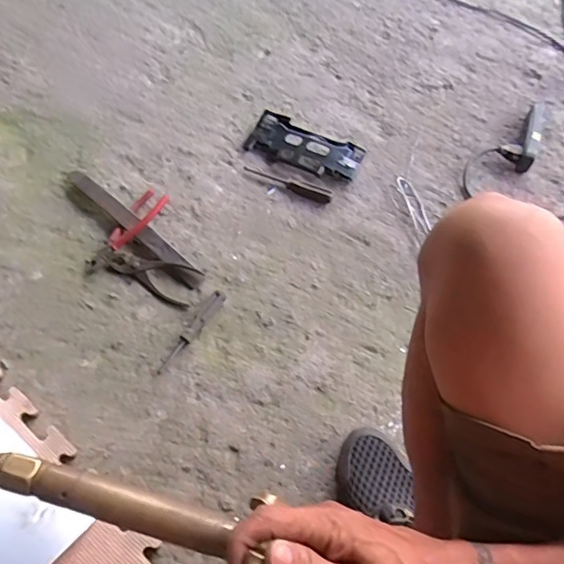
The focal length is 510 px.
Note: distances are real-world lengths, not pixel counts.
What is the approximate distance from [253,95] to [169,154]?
0.222 meters

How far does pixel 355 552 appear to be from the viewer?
0.321 m

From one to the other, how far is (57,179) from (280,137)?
398mm

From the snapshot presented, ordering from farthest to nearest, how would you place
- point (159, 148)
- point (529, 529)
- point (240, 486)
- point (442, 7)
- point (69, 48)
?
point (442, 7), point (69, 48), point (159, 148), point (240, 486), point (529, 529)

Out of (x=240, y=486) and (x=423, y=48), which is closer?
(x=240, y=486)

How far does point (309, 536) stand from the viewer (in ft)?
1.069

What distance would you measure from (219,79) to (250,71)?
64 mm

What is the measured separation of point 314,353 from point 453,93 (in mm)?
637

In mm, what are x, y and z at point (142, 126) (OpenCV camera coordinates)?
(-259, -290, 952)

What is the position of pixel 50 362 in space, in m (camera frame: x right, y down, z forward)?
(-0.329, 0.115, 0.724)

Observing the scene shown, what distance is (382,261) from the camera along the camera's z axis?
826mm

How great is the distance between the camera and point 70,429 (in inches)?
26.63

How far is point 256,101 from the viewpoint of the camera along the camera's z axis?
39.37 inches

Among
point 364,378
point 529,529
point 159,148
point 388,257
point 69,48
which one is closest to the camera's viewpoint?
point 529,529

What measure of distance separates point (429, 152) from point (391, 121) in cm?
10.0

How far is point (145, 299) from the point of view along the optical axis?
2.553 feet

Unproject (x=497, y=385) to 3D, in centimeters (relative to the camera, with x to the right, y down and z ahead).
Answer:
(15.5, 7.5, 36.6)

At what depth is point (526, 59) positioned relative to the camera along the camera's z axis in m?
1.099

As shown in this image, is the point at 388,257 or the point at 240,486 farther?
the point at 388,257

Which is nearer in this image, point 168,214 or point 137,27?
point 168,214

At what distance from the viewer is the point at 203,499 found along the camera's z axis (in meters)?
0.639

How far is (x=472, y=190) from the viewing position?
0.911 metres

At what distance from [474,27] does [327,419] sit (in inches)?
37.66
